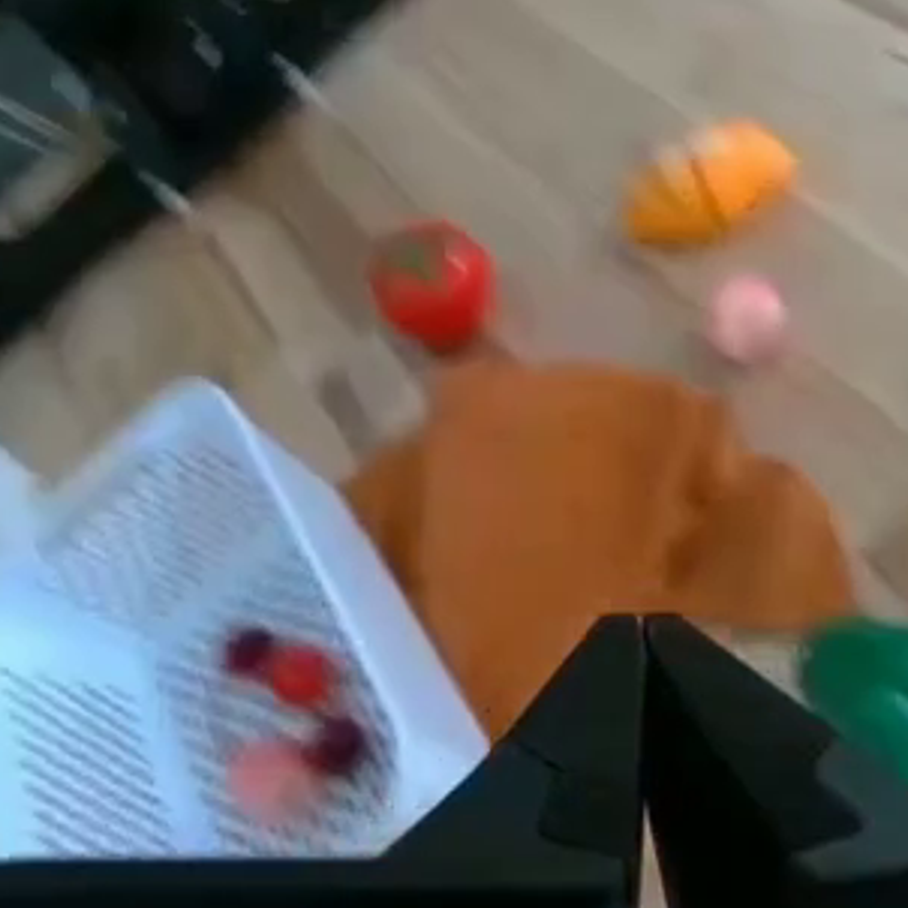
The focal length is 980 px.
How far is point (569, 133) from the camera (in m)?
0.490
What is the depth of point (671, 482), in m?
0.354
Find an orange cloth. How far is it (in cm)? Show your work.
Position in the image: (575, 500)
Edge pixels: (400, 580), (755, 454)
Size in pixels = √((755 − 400)² + (580 − 454)²) = 377 px
Actual size ≈ 14.8 cm
Depth = focal length × actual size / size in pixels = 980 × 14.8 / 377 = 38.5 cm
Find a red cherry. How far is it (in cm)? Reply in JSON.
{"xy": [302, 665], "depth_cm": 37.7}
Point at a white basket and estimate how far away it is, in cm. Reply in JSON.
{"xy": [199, 542], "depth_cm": 41.8}
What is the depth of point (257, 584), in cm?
42.8
